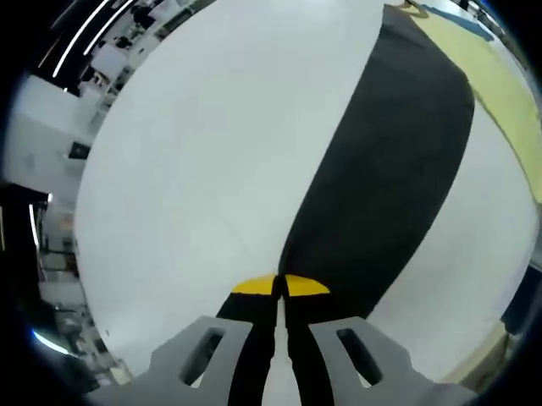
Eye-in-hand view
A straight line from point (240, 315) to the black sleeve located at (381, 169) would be 12.6 cm long.
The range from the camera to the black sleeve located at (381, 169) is 11.5 cm.
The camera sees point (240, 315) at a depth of 6.3 cm.
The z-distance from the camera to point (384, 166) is 11.4 cm.
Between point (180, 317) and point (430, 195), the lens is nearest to point (430, 195).
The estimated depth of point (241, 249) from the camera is 14.9 cm.
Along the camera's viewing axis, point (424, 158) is 10.3 cm out.
